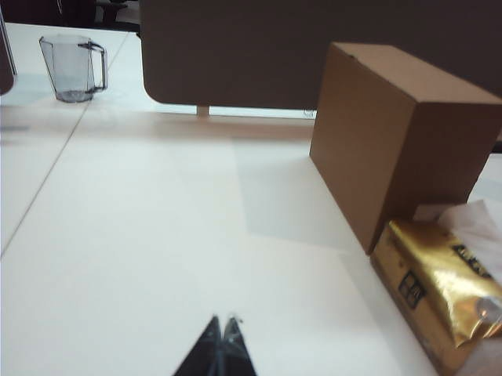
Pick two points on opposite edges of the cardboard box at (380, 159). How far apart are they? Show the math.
True size: about 19.8 cm
Opposite edges: (350, 224), (426, 64)
Size in pixels = sqrt((426 - 350)^2 + (224 - 64)^2) = 177 px
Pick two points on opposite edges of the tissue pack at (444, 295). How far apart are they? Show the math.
True size: about 7.5 cm
Opposite edges: (406, 319), (486, 270)
Size in pixels = sqrt((486 - 406)^2 + (319 - 270)^2) = 94 px
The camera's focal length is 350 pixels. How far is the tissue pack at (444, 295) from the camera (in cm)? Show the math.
Distance = focal length * true size / size in pixels = 350 * 7.5 / 94 = 27.9 cm
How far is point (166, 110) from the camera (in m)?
0.664
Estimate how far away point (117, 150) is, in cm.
51.8
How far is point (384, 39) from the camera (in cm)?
62.5
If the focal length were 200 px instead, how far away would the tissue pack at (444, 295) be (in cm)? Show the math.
Distance = focal length * true size / size in pixels = 200 * 7.5 / 94 = 16.0 cm
